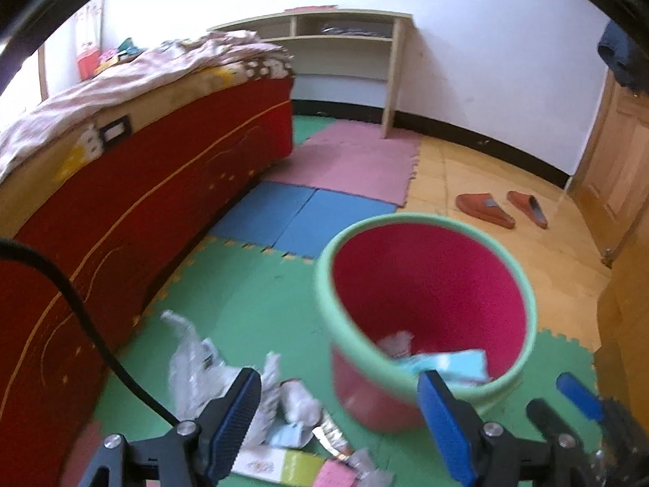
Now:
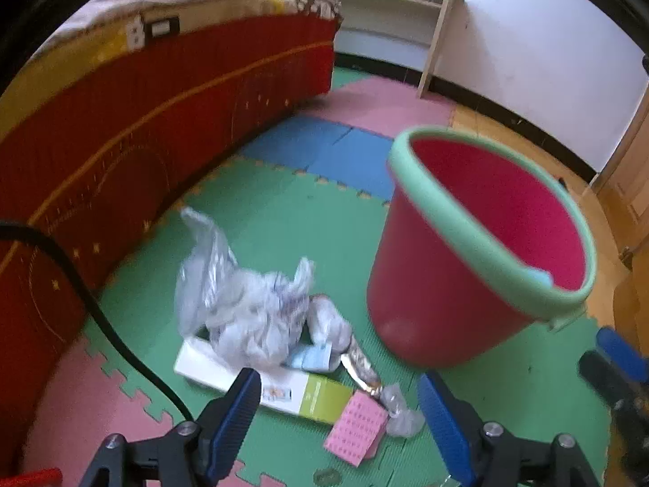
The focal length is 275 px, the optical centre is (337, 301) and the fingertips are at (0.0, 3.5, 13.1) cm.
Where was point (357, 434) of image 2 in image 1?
out of view
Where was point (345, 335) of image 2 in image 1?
[314, 412]
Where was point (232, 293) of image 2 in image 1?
[214, 390]
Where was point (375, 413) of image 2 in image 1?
[343, 478]
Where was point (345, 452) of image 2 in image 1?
out of view
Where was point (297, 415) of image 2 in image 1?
[279, 483]
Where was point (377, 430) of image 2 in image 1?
out of view
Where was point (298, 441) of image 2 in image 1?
out of view
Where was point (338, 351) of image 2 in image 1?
[310, 426]
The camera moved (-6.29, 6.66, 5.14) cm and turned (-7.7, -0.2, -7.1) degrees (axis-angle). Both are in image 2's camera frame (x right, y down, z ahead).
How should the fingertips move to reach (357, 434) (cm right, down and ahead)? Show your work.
In image 1: out of view, so can't triangulate
Depth ≈ 28.7 cm
Right of the camera ≈ 2.2 cm
Down from the camera ≈ 15.1 cm
From the fingertips = (right, down, depth) − fingertips = (2.2, 15.1, 28.7) − (0.0, 3.5, 13.1) = (2.2, 11.6, 15.6) cm
Between the fingers? no
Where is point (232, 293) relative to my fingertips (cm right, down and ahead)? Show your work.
In image 1: (214, 390)
Lens distortion: too large to triangulate
Depth ≈ 31.8 cm
Right of the camera ≈ -12.8 cm
Down from the camera ≈ -1.0 cm
From the fingertips = (right, down, depth) − fingertips = (-12.8, -1.0, 31.8) − (0.0, 3.5, 13.1) = (-12.8, -4.5, 18.7) cm
Between the fingers? no
